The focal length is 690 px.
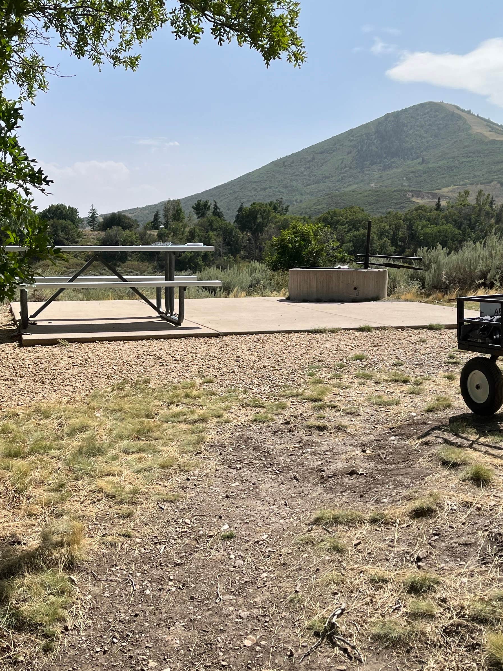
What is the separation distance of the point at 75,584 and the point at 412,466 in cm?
211

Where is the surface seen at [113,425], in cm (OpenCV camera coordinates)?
(-103, 67, 516)

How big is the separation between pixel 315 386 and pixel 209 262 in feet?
66.2

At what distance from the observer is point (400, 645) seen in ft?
8.22

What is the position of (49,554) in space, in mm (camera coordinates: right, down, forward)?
(-951, 1033, 3233)

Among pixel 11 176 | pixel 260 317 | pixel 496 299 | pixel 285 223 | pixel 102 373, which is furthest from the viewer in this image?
pixel 285 223

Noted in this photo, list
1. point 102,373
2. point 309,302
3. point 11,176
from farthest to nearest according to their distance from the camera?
point 309,302
point 102,373
point 11,176

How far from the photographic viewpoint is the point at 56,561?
320 centimetres

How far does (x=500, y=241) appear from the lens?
1494cm

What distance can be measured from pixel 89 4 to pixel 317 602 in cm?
483

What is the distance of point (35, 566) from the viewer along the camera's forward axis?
3.16 meters

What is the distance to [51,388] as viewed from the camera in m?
6.20

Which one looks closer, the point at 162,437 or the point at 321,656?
the point at 321,656

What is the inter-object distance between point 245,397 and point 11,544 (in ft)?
9.86

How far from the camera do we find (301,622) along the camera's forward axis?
2.74 meters

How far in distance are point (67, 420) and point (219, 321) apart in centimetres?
491

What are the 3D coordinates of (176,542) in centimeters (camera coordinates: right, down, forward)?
(-38, 105, 348)

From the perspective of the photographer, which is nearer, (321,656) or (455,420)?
(321,656)

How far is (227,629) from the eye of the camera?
2.76 m

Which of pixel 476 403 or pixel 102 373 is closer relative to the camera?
pixel 476 403

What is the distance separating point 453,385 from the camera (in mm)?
6280

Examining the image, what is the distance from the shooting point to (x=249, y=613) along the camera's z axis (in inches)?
112

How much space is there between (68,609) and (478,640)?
1.64m
